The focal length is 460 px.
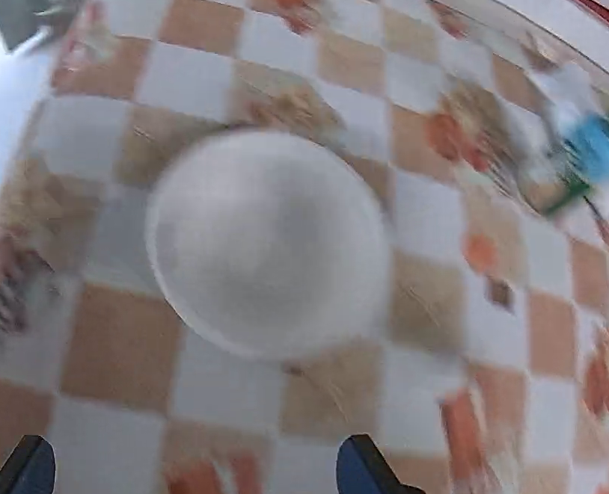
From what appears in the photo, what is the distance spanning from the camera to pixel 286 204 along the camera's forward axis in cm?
28.7

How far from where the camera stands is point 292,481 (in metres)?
0.235

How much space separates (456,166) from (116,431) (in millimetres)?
304

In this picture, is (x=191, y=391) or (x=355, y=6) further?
(x=355, y=6)

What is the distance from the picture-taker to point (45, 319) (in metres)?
0.224

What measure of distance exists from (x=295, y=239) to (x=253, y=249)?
2.8cm

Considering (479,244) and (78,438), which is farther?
(479,244)

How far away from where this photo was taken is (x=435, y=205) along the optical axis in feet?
1.081

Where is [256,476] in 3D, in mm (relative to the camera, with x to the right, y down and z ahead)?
(-22, 125, 231)

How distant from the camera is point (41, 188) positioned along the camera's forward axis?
25.0cm

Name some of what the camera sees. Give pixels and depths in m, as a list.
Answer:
- white bowl [270,239]: 0.281 m
- table [542,336]: 0.318 m

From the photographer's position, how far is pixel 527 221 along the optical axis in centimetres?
35.3

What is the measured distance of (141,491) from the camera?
210 mm

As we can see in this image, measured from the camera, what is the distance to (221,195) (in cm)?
27.1

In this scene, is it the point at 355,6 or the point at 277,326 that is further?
the point at 355,6

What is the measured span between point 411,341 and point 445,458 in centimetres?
7.9

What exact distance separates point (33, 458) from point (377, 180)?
282mm

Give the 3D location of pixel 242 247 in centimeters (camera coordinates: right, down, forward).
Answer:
(-3.6, 0.0, 27.1)
